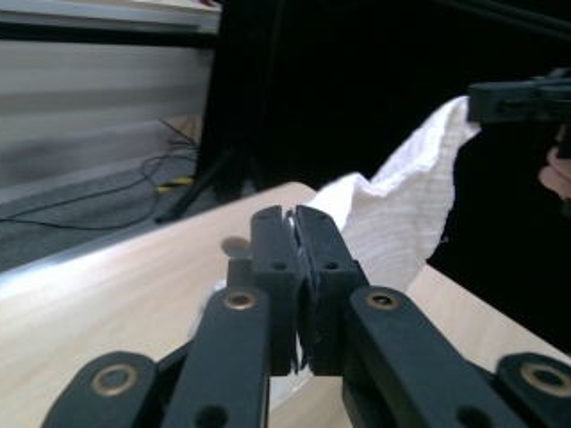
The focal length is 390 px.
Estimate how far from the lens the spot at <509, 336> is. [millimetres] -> The distance between the lens and the spot at <509, 336> is 553mm.
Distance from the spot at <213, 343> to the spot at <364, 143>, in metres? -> The spot at <213, 343> lies at a distance from the spot at <364, 143> of about 1.173m.
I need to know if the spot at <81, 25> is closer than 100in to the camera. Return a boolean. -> true
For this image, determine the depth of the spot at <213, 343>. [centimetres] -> The spot at <213, 343> has a depth from the camera of 5.9cm.
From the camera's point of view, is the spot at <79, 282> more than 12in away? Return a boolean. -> true
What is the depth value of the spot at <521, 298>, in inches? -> The spot at <521, 298> is at a depth of 43.0in.
